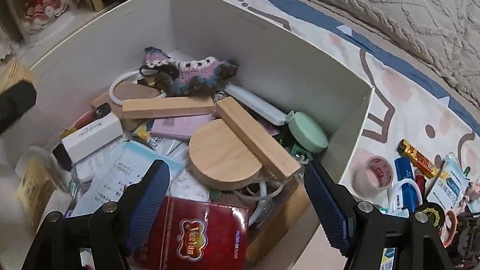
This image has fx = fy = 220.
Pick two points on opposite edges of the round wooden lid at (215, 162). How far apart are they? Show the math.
Physical span ≈ 4.9 cm
Opposite edges: (198, 179), (241, 140)
Apparent span = √((241 - 198)² + (179 - 140)²) = 58 px
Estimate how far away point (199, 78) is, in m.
0.216
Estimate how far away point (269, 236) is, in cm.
12.9
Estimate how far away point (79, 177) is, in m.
0.152
